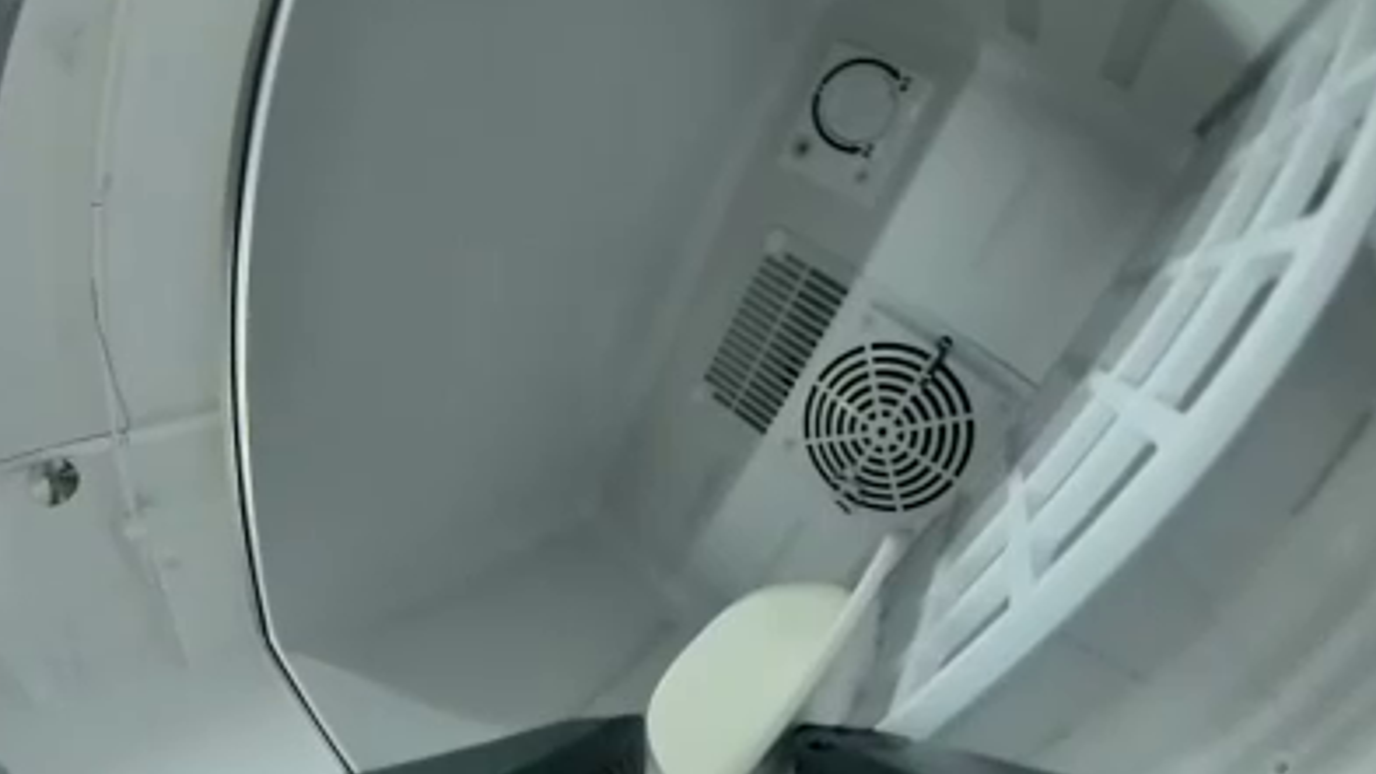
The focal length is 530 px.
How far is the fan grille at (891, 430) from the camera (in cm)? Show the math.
Actual span: about 8.4 cm
Endpoints: (800, 430), (978, 430)
Span in pixels = 978 - 800 = 178 px
Distance from the camera = focal length * actual span / span in pixels = 530 * 8.4 / 178 = 25.0 cm
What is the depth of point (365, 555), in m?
0.210
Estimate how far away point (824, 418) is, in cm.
25.2
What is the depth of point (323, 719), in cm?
18.9
